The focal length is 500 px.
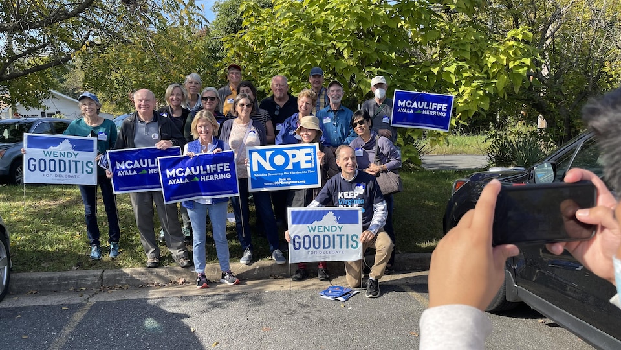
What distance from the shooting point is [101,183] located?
646cm

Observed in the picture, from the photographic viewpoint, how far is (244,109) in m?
6.10

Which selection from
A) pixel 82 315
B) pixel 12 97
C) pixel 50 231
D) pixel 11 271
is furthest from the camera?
pixel 12 97

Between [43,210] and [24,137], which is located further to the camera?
[43,210]

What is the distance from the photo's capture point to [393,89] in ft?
22.4

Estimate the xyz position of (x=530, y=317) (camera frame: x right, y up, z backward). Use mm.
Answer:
(2096, -1357, -4777)

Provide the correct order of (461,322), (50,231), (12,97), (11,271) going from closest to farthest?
(461,322), (11,271), (50,231), (12,97)

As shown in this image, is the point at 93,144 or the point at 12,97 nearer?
the point at 93,144

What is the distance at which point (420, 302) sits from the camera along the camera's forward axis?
517 cm

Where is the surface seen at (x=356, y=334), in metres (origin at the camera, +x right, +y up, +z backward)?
(0.40, -1.39, -4.37)

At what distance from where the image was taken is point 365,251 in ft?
18.6

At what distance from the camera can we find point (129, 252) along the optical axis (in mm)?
6504

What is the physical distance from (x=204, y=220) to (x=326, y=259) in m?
1.50

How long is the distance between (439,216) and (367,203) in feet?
8.77

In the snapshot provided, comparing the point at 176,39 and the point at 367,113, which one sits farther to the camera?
the point at 176,39

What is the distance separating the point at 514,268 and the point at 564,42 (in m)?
8.70

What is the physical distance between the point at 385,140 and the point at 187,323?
3128 millimetres

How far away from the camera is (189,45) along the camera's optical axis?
7.88m

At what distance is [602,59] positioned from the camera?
1059 centimetres

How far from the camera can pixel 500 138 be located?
13.2m

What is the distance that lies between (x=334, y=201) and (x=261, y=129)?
4.61 feet

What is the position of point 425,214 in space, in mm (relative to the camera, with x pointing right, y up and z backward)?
(1824, -632, -7977)

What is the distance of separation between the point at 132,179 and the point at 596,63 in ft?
31.4
